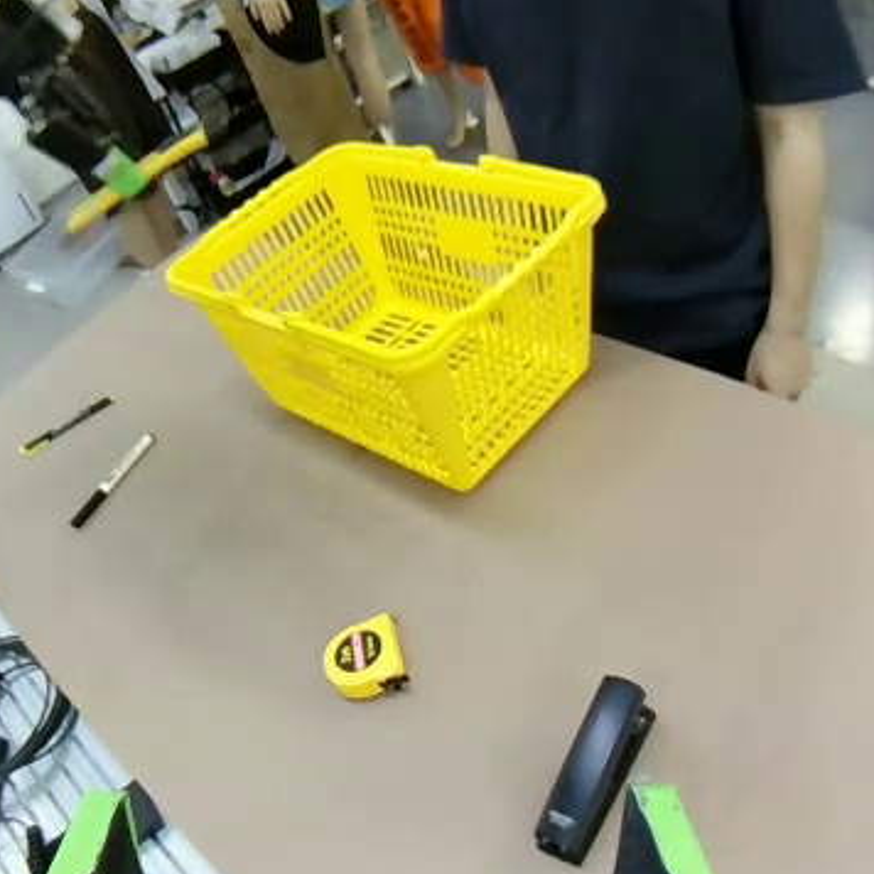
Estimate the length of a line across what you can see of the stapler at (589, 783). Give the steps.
Real size ≈ 11.9 cm
Edges: (555, 858), (635, 684)
Size in the image = √((635 - 555)² + (858 - 684)²) = 192 px
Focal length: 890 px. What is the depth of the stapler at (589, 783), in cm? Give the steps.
Depth = focal length · real size / size in the image = 890 · 11.9 / 192 = 55.2 cm
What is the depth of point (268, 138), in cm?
320.3
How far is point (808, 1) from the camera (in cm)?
65.4
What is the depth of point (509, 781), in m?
0.583
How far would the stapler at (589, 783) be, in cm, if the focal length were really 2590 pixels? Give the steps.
Depth = focal length · real size / size in the image = 2590 · 11.9 / 192 = 160.5 cm
